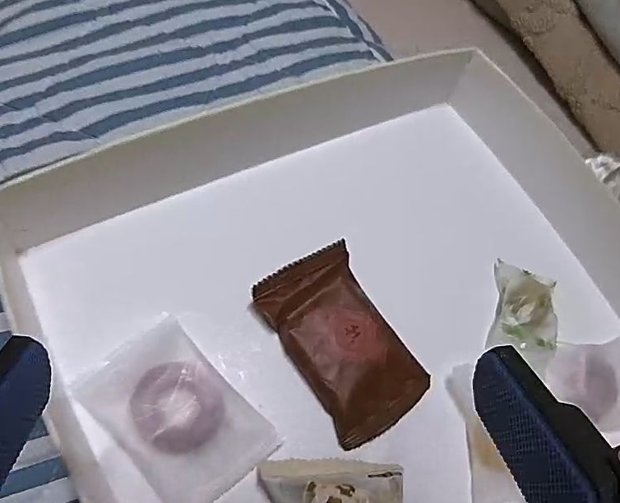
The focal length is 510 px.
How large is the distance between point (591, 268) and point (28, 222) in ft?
1.063

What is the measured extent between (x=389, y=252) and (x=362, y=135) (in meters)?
0.079

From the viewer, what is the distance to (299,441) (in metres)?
0.222

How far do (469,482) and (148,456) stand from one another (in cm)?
14.6

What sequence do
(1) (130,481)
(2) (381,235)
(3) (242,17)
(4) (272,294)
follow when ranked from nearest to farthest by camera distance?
1. (1) (130,481)
2. (4) (272,294)
3. (2) (381,235)
4. (3) (242,17)

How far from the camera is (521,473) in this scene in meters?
0.092

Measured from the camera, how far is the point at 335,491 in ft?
0.687

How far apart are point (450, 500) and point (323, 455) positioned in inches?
2.57

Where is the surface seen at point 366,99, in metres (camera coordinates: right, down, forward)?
(0.034, -0.087, 0.302)

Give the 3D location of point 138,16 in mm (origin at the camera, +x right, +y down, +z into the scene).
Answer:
(-112, -155, 317)

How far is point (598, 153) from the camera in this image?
40.3cm

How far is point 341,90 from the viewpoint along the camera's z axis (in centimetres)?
28.5

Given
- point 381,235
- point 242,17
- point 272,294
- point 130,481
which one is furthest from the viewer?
point 242,17

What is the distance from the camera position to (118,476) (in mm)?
194

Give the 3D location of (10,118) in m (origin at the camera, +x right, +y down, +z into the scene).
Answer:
(-0.167, -0.072, 0.260)

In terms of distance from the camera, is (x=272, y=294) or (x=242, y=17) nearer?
(x=272, y=294)

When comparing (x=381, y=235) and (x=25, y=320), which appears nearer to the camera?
(x=25, y=320)

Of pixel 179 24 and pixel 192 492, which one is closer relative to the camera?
pixel 192 492

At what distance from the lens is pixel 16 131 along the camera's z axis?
0.845 ft

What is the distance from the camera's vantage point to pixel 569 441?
8.1cm

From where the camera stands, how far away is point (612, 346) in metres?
0.291

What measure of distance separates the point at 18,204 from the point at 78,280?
4.5cm

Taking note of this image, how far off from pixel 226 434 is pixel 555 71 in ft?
1.299
